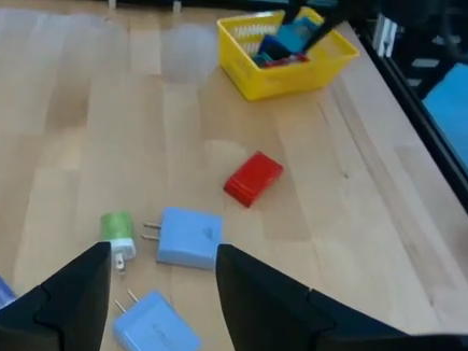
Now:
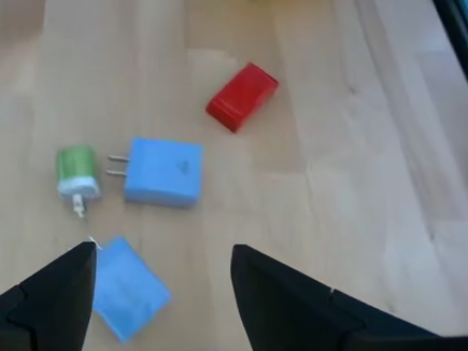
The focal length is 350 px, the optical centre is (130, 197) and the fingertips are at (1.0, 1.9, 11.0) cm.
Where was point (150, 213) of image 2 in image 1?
[178, 273]
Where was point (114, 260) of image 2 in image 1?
[150, 310]
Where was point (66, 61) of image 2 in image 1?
[106, 145]
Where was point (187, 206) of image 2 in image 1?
[210, 267]
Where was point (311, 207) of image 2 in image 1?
[318, 271]
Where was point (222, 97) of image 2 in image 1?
[236, 178]
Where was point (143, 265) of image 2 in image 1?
[176, 315]
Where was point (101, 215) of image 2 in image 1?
[137, 273]
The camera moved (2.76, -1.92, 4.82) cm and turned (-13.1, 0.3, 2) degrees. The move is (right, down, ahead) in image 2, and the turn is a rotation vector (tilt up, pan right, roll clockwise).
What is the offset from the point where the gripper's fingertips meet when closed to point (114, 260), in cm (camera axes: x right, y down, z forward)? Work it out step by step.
Match in image 1: (150, 310)
Lens distortion: small
With the camera's turn undone = (150, 310) rotated by (13.1, -0.3, -2) degrees = (150, 226)
Parallax in x = 150 - 114 = 36 px
Pixels from centre = 150 - 130 = 20 px
Depth = (focal length * move right - pixels from centre * move ahead) / parallax = (350 * 2.76 - 20 * 4.82) / 36 = (966 - 96.4) / 36 = 869.6 / 36 = 24.2 cm
Right of the camera = (x - centre x) * depth / focal length = (114 - 130) * 24.2 / 350 = -1.1 cm
Down from the camera = (y - centre y) * depth / focal length = (260 - 197) * 24.2 / 350 = 4.4 cm
From the fingertips = (right, down, depth) - fingertips = (-1.1, 4.4, 24.2) - (1.0, 1.9, 11.0) = (-2.1, 2.5, 13.2) cm
If I closed now, would that point be between the fingertips? no
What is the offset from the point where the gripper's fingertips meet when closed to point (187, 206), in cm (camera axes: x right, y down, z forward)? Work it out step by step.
Match in image 1: (210, 267)
Lens distortion: small
With the camera's turn undone = (210, 267) rotated by (13.1, -0.3, -2) degrees = (208, 183)
Parallax in y = 183 - 206 = -23 px
Pixels from centre = 183 - 197 = -14 px
Depth = (focal length * move down - pixels from centre * move ahead) / parallax = (350 * (-1.92) - (-14) * 4.82) / (-23) = (-672 - (-67.48)) / (-23) = -604.52 / (-23) = 26.3 cm
Right of the camera = (x - centre x) * depth / focal length = (187 - 130) * 26.3 / 350 = 4.3 cm
Down from the camera = (y - centre y) * depth / focal length = (206 - 197) * 26.3 / 350 = 0.7 cm
From the fingertips = (right, down, depth) - fingertips = (4.3, 0.7, 26.3) - (1.0, 1.9, 11.0) = (3.3, -1.2, 15.3) cm
If I closed now, would that point be between the fingertips? no
